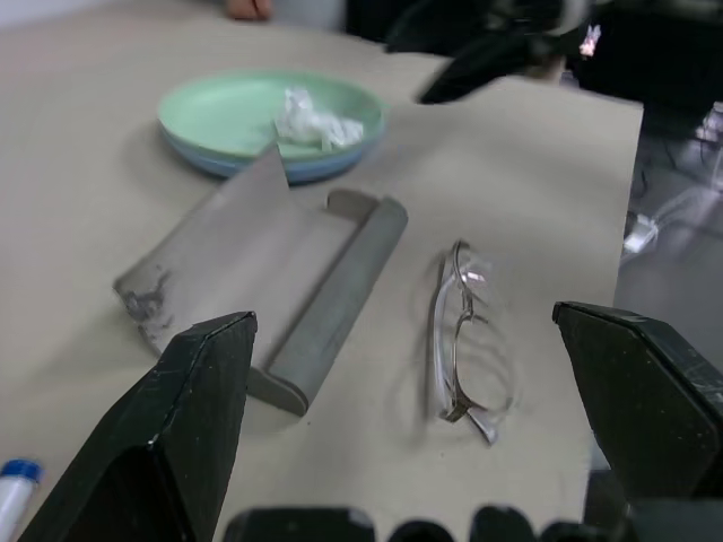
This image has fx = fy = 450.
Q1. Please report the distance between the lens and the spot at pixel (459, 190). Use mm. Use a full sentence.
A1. The estimated depth of the spot at pixel (459, 190) from the camera is 351 millimeters.

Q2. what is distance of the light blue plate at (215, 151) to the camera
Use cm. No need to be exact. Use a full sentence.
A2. The light blue plate at (215, 151) sits 32 centimeters from the camera.

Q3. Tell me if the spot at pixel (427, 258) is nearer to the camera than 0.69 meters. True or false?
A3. True

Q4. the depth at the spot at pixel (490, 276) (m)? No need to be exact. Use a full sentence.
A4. From the lens, the spot at pixel (490, 276) is about 0.28 meters away.

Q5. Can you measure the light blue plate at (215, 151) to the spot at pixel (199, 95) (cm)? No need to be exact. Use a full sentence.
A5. The vector from the light blue plate at (215, 151) to the spot at pixel (199, 95) has a length of 13 centimeters.

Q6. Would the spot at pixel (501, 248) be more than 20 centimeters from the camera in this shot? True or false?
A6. True

